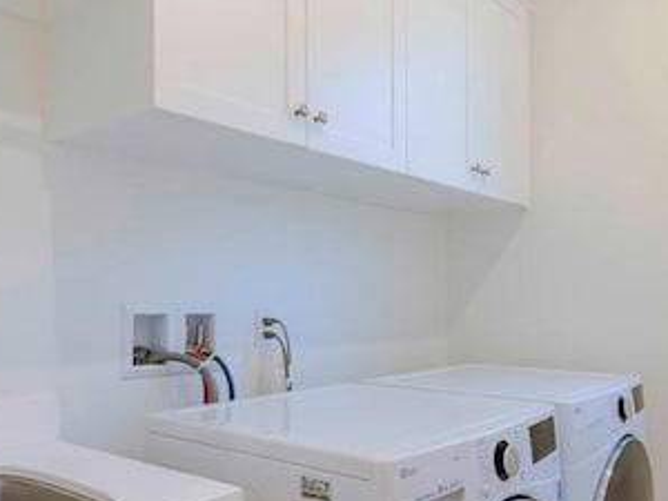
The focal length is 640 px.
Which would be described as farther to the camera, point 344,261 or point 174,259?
point 344,261

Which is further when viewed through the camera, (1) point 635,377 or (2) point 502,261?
(2) point 502,261

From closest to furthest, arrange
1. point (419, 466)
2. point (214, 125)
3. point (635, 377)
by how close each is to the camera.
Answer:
point (419, 466), point (214, 125), point (635, 377)

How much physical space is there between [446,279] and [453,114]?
0.86 metres

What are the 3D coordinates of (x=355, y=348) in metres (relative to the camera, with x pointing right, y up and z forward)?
(0.08, -0.34, 2.17)

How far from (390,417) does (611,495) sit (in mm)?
679

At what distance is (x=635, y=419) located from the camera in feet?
5.83

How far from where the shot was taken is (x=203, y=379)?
1673 mm

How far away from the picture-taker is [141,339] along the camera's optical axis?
63.7 inches

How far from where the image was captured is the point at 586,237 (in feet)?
7.36

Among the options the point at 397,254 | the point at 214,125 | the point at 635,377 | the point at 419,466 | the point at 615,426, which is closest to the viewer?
the point at 419,466

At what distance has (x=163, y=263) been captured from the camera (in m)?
1.66

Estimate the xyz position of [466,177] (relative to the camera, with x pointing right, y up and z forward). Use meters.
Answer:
(0.43, 0.23, 2.03)

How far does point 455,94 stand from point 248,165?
710mm

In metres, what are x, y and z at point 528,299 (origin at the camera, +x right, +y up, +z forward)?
(0.75, -0.19, 2.37)

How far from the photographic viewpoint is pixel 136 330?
63.3 inches

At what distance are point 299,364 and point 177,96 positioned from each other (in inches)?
38.2

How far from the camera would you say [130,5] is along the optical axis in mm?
1293

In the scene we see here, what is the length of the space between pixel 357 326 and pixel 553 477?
3.21ft

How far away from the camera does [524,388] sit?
68.4 inches

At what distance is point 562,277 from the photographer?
229 centimetres

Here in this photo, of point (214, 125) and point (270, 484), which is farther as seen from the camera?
point (214, 125)

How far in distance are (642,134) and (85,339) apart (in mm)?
1849
